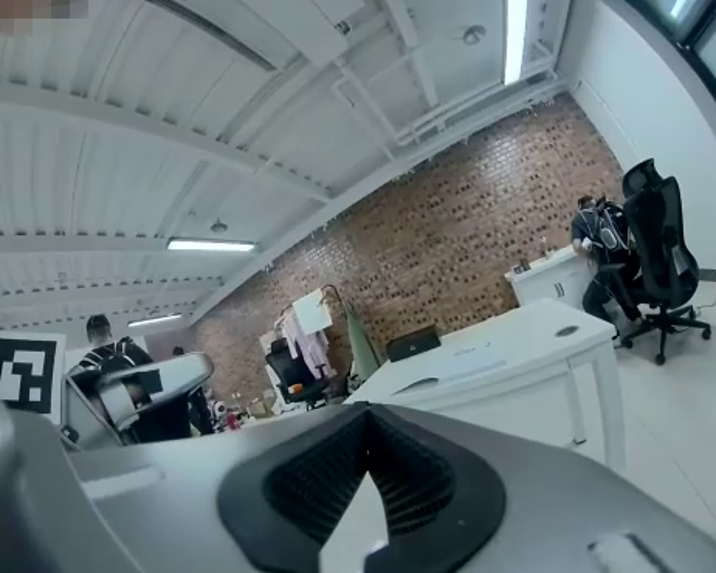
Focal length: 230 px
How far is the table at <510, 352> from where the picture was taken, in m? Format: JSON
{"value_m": 0.54}

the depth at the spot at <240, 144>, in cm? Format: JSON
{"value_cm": 192}

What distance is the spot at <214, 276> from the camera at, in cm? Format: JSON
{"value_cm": 452}

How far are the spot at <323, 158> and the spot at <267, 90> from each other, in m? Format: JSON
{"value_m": 1.15}

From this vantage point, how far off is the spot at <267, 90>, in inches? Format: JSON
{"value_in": 58}

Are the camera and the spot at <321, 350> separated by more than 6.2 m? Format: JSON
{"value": false}

